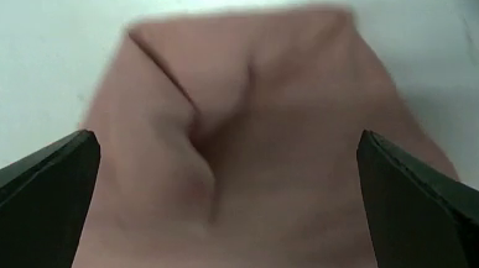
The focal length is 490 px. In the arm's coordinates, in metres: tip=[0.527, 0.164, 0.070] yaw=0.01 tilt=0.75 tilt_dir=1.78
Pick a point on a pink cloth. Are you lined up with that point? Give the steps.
Pink cloth: at (227, 267)
Going straight down, the gripper lands at: (254, 113)
Error right in the image ≈ -0.012 m
Error up in the image ≈ -0.071 m
Image right, in the arm's axes = (cos(yaw), sin(yaw)) = (cos(0.01), sin(0.01)) = (1.000, 0.010)
Image up, in the arm's axes = (-sin(yaw), cos(yaw)) = (-0.010, 1.000)
Move = error right × image right + error up × image up = -0.012 × (1.000, 0.010) + (-0.071) × (-0.010, 1.000) = (-0.011, -0.071) m
Goal = tip + move = (0.527, 0.164) + (-0.011, -0.071) = (0.516, 0.093) m
Length of the move = √((-0.011)² + (-0.071)²) = 0.072 m
Lined up (within 0.02 m)? 0.072 ≥ 0.02, so no
